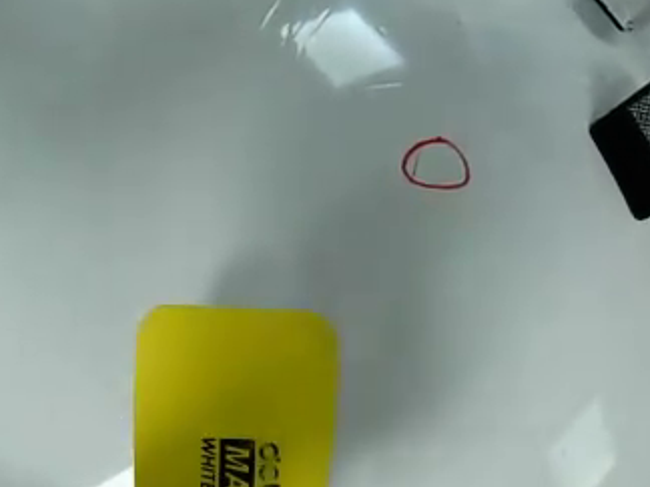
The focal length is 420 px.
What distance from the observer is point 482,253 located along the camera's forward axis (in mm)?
198

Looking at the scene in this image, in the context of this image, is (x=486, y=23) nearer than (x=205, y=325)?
No

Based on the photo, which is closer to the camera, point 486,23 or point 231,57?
point 231,57

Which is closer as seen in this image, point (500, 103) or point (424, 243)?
point (424, 243)

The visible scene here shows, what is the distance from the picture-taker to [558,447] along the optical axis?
0.180 metres

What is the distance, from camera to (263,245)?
17.7 cm

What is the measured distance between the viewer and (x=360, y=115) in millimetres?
206

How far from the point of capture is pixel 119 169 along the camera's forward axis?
0.176 meters

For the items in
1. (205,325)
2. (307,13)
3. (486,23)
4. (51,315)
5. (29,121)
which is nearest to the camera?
(205,325)

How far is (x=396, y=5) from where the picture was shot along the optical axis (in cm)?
24.1

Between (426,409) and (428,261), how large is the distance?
0.065 m

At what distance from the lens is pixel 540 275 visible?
0.203 m

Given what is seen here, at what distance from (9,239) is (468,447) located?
0.235 metres

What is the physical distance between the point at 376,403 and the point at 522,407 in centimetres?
7.9

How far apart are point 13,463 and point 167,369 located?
0.412ft

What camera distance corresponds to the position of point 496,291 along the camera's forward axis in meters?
0.194

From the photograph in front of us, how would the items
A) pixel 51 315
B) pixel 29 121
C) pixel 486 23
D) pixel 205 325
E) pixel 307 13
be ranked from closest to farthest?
pixel 205 325
pixel 51 315
pixel 29 121
pixel 307 13
pixel 486 23

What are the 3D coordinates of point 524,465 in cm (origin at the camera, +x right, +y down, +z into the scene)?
(10.6, 10.0, 17.4)

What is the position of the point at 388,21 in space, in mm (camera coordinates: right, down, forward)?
(45, -137, 234)

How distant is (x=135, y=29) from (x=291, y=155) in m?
0.121

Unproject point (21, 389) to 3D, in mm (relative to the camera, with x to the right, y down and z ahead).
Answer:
(-129, 58, 138)

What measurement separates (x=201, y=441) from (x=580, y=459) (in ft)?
0.695

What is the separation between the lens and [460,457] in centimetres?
16.8
